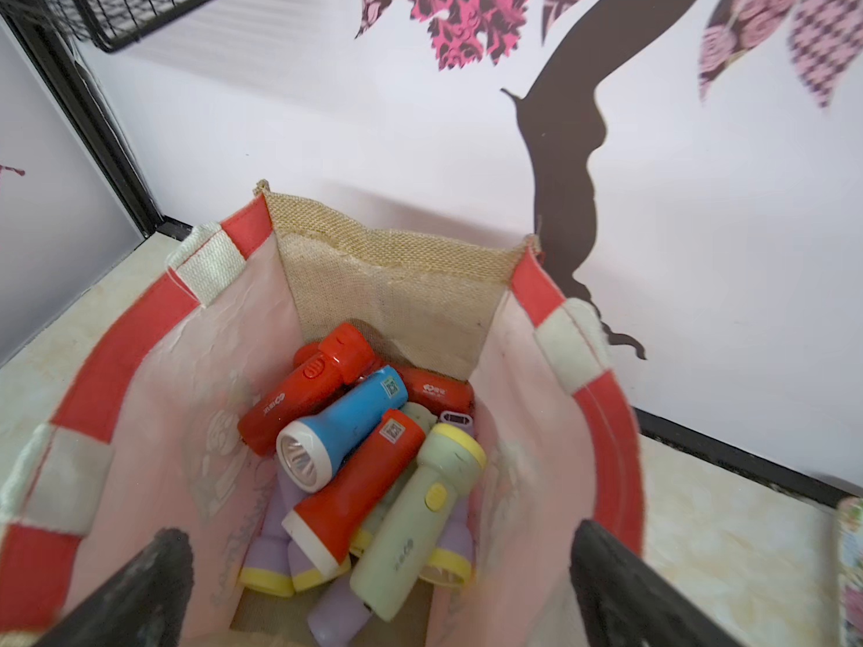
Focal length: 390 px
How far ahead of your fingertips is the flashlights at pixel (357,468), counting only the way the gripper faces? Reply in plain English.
15.0cm.

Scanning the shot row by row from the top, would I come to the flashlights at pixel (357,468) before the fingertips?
Yes.

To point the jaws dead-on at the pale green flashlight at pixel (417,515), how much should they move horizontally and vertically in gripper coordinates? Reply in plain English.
To line the gripper up with the pale green flashlight at pixel (417,515) in its own frame, it should move 2.3cm right and 13.2cm down.

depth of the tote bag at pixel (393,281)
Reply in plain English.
The tote bag at pixel (393,281) sits about 26.6cm away.

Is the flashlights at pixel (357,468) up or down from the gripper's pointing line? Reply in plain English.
For pointing at the flashlights at pixel (357,468), the required vertical shift in the gripper frame is down.

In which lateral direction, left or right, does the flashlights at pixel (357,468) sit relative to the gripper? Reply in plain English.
Left, no doubt.

